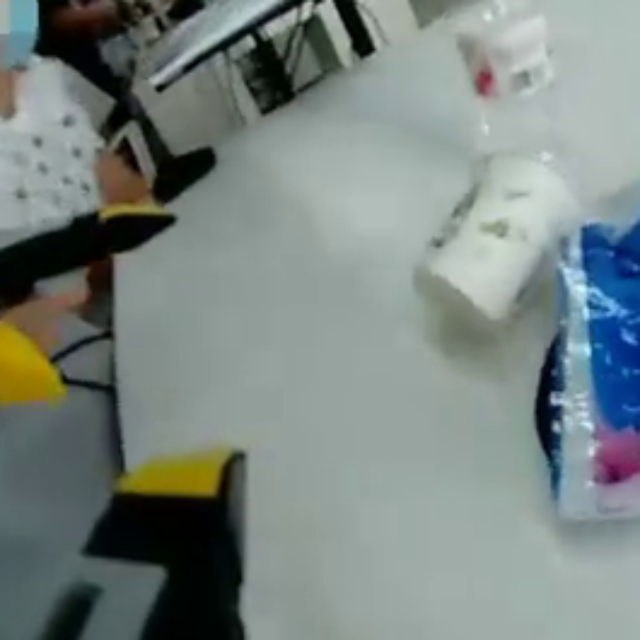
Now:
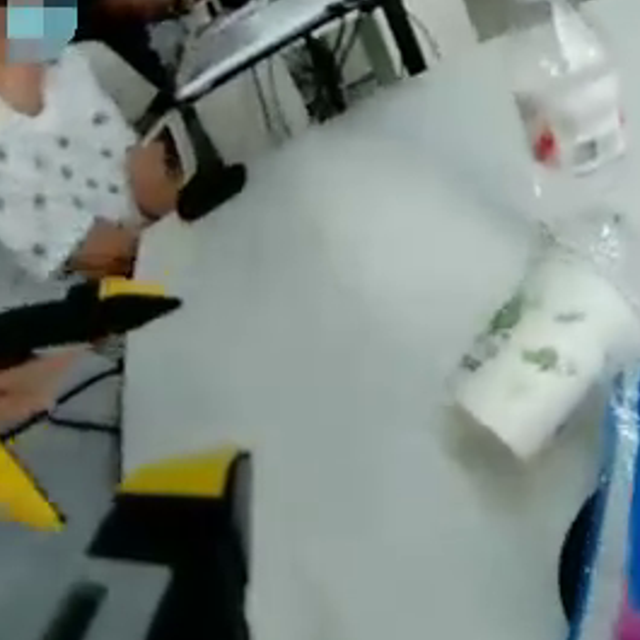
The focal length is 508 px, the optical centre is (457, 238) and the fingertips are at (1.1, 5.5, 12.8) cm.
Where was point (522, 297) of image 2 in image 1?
[477, 186]
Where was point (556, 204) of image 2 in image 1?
[504, 140]
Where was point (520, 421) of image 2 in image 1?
[485, 285]
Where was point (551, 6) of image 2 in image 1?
out of view
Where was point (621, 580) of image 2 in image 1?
[589, 405]
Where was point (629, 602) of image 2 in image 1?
[598, 422]
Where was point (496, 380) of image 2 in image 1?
[460, 250]
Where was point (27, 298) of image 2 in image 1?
[30, 234]
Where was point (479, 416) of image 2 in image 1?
[448, 279]
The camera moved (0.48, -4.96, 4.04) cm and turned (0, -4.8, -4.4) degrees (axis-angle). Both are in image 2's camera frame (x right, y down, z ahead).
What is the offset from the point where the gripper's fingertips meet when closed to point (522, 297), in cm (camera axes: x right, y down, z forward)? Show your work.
In image 1: (477, 186)
Lens distortion: small
With the camera's turn undone = (477, 186) rotated by (0, 4.8, 4.4) degrees = (524, 189)
Shift in y = 189 - 297 = -108 px
Pixels from centre = 189 - 238 = -49 px
Depth = (focal length * move down - pixels from centre * move ahead) / shift = (508 * (-4.96) - (-49) * 4.04) / (-108) = (-2519.68 - (-197.96)) / (-108) = -2321.72 / (-108) = 21.5 cm
Right of the camera = (x - centre x) * depth / focal length = (522 - 457) * 21.5 / 508 = 2.8 cm
Down from the camera = (y - centre y) * depth / focal length = (297 - 238) * 21.5 / 508 = 2.5 cm
From the fingertips = (right, down, depth) - fingertips = (2.8, 2.5, 21.5) - (1.1, 5.5, 12.8) = (1.7, -3.0, 8.7) cm
Is that point where the fingertips would close? no
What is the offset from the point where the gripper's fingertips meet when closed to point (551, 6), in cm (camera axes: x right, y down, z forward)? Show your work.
In image 1: out of view, so can't triangulate
Depth ~ 22.8 cm
Right of the camera ~ 4.6 cm
Down from the camera ~ -11.4 cm
From the fingertips = (right, down, depth) - fingertips = (4.6, -11.4, 22.8) - (1.1, 5.5, 12.8) = (3.5, -16.9, 10.0) cm
Is that point where the fingertips would close? no
